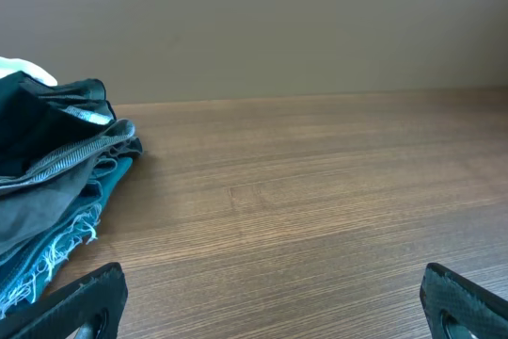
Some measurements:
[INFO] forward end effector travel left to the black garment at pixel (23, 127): 0.170 m
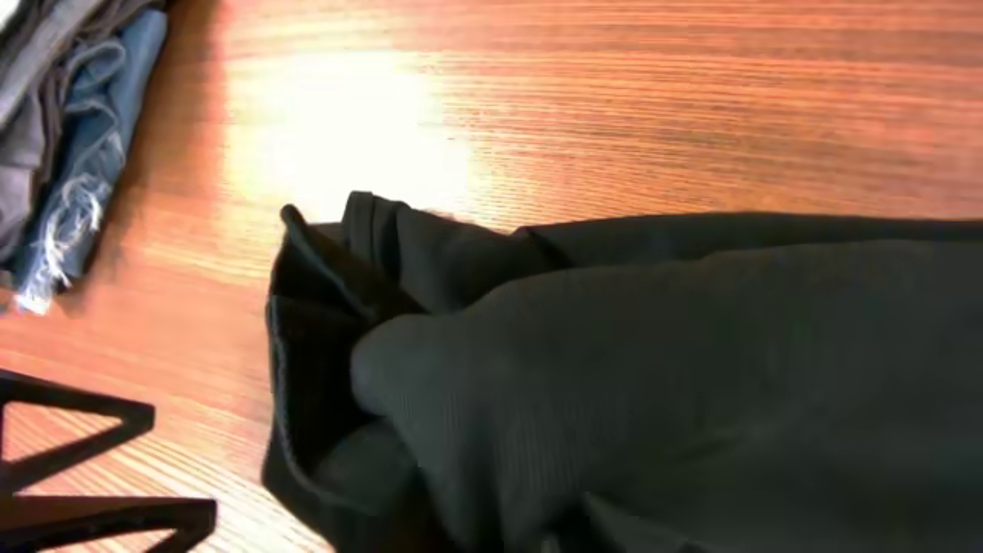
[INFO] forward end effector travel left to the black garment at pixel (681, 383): 0.066 m
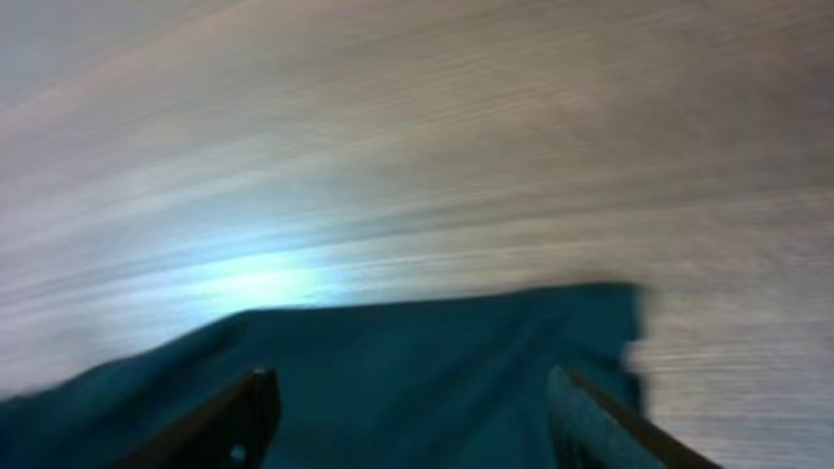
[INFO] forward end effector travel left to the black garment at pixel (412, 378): 0.098 m
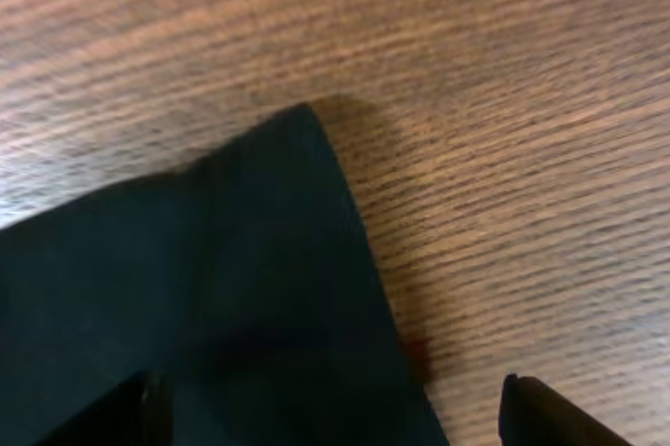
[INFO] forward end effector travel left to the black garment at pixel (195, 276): 0.020 m
